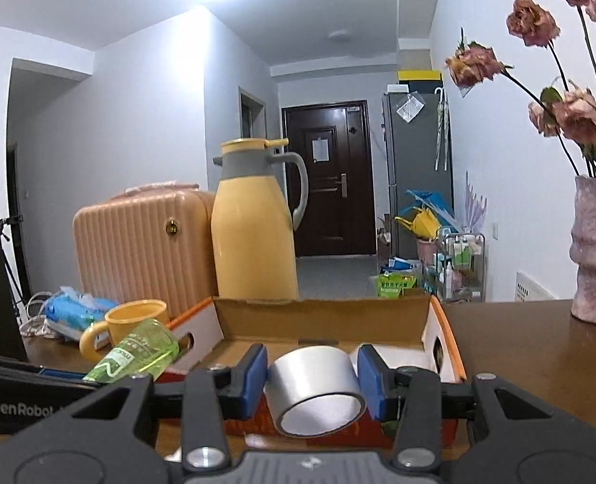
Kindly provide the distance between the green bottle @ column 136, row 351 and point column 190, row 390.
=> Roughly 12.9 cm
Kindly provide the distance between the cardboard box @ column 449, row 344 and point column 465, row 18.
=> Roughly 224.6 cm
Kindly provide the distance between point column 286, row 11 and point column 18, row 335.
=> Roughly 349.9 cm
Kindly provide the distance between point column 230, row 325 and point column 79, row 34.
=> Roughly 358.1 cm
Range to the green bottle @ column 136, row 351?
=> Roughly 18.7 cm
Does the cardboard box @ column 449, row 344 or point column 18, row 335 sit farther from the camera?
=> Point column 18, row 335
